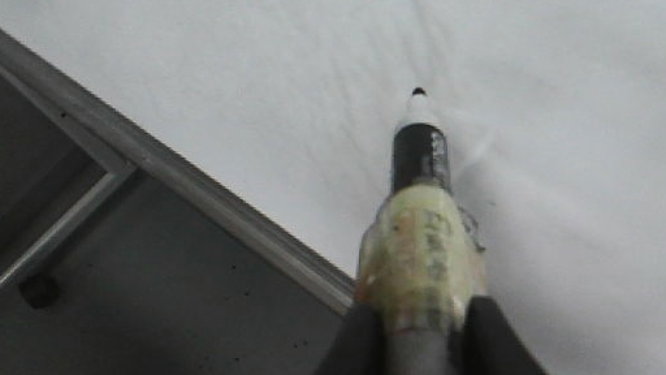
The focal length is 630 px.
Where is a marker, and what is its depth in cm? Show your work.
Pixel: (419, 268)
Edge pixels: (355, 295), (471, 295)
Size in the image = 471 - 355 = 116 px
Real size ~ 2.3 cm
Distance from the camera = focal length * real size / size in the image = 630 * 2.3 / 116 = 12.5 cm
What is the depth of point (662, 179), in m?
0.198
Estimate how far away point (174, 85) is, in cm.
30.3
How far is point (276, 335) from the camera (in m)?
1.129
